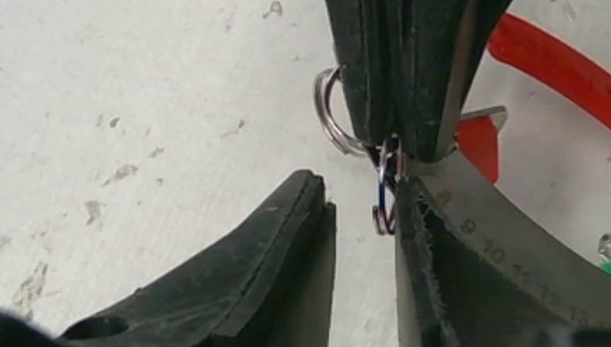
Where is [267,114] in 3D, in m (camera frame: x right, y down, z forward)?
(-0.012, -0.021, 0.262)

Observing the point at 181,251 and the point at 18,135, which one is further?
the point at 18,135

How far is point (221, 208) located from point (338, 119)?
1.91 inches

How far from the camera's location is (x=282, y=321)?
0.094 metres

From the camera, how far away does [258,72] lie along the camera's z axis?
268 mm

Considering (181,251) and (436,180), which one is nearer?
(436,180)

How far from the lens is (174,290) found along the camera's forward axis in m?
0.090

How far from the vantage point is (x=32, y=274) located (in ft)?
0.897

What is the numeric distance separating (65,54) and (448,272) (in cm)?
24.1

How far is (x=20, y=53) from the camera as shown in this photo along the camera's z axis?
12.08 inches

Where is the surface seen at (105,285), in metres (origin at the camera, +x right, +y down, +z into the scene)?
(-0.065, 0.036, 0.263)

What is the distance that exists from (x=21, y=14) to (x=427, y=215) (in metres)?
0.249

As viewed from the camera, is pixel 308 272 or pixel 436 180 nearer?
pixel 308 272

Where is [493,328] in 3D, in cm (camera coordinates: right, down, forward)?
(1.9, 1.5, 7.5)

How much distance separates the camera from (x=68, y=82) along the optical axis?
0.966ft

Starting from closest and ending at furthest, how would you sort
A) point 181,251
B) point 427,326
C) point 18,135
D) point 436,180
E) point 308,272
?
point 427,326 → point 308,272 → point 436,180 → point 181,251 → point 18,135

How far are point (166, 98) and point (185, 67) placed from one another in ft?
0.044

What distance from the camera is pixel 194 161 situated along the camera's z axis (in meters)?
0.265

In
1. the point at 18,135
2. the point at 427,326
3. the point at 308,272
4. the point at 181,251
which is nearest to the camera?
the point at 427,326

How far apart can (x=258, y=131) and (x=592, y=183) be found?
111mm

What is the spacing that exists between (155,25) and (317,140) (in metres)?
0.084

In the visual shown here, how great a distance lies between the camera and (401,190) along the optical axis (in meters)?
0.131

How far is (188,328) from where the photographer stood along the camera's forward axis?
0.077 meters
